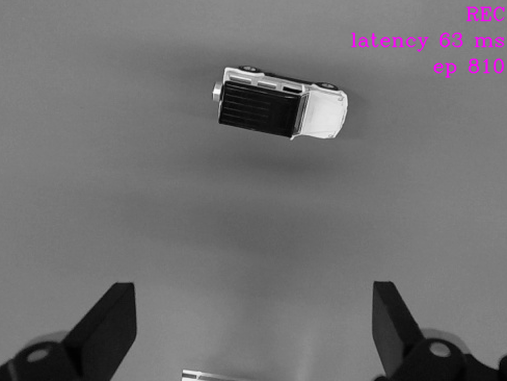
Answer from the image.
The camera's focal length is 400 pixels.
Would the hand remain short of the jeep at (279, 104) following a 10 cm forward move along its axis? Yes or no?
Yes.
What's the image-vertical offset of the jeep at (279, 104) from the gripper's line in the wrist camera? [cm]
7.2 up
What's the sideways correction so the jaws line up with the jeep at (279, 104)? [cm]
0.9 right
